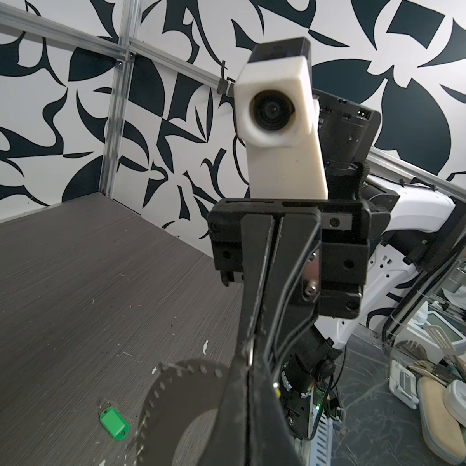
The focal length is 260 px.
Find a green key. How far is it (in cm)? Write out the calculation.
Pixel: (111, 419)
Opposite edges: (103, 411), (125, 436)
Apparent size = √((125 − 103)² + (436 − 411)²) = 33 px
True size ≈ 4.8 cm
Distance from the camera = focal length × true size / apparent size = 260 × 4.8 / 33 = 37.8 cm
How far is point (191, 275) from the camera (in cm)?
71.5
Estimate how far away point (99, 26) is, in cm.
67.1
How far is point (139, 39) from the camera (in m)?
0.752
